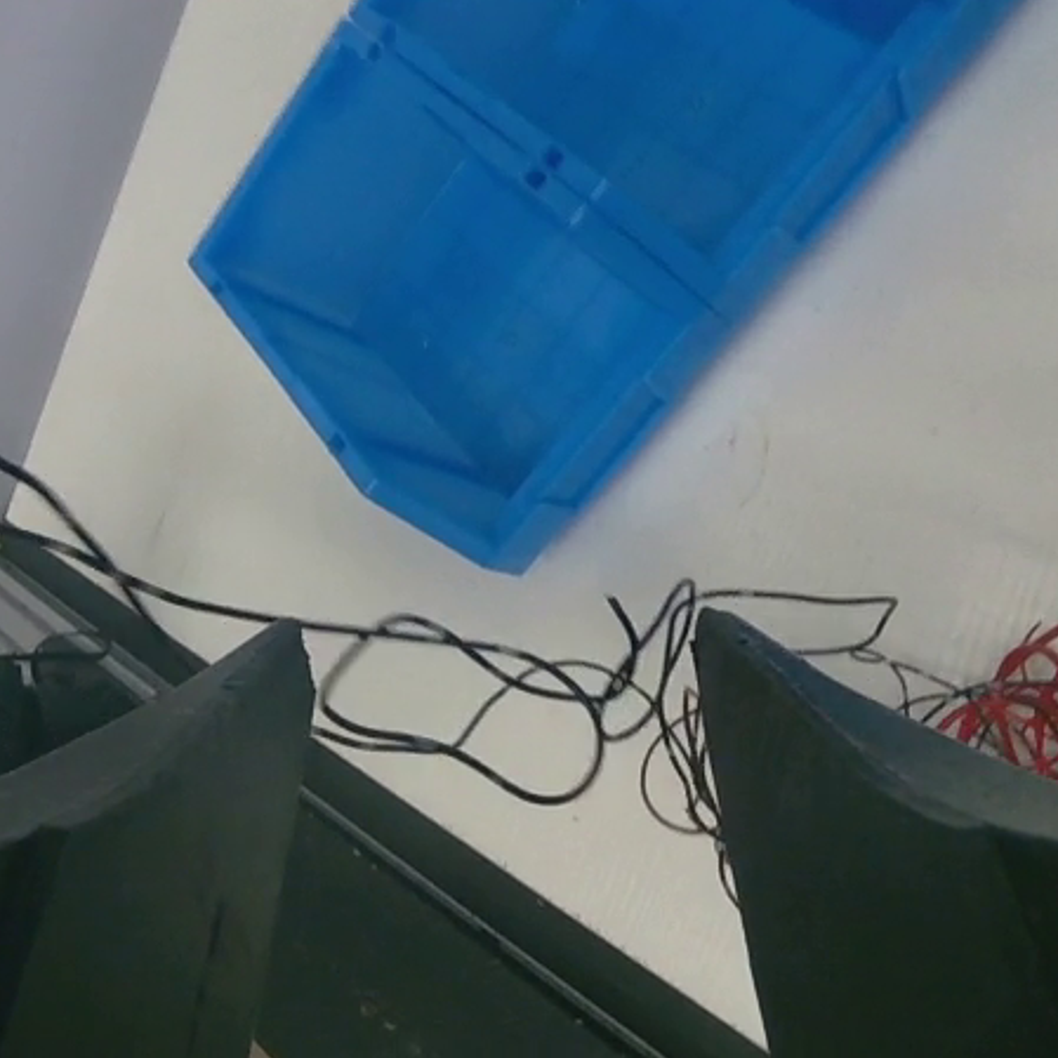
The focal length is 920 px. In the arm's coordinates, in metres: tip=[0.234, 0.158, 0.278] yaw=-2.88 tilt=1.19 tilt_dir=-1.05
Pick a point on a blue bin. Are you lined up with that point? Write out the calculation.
Blue bin: pixel (543, 170)
Where the gripper would land, going straight down: (878, 695)
Offset right in the picture ≈ -0.086 m
Offset up in the picture ≈ 0.206 m
Picture right, in the arm's axes = (cos(yaw), sin(yaw)) = (cos(-2.88), sin(-2.88)) = (-0.966, -0.259)
Picture up, in the arm's axes = (-sin(yaw), cos(yaw)) = (0.259, -0.966)
Move = offset right × picture right + offset up × picture up = -0.086 × (-0.966, -0.259) + 0.206 × (0.259, -0.966) = (0.136, -0.177) m
New position = tip + move = (0.234, 0.158) + (0.136, -0.177) = (0.370, -0.019) m
Length of the move = √(0.136² + (-0.177)²) = 0.223 m
Lined up (within 0.02 m)? 0.223 ≥ 0.02, so no
